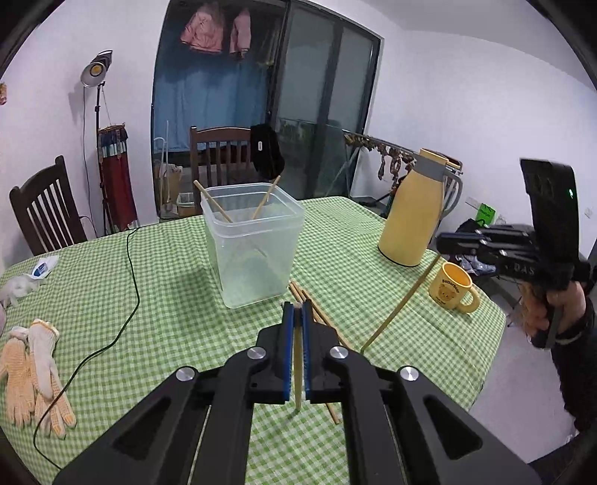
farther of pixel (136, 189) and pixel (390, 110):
pixel (390, 110)
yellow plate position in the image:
no yellow plate in this image
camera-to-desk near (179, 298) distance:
0.38 metres
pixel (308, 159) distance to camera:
2.45 metres
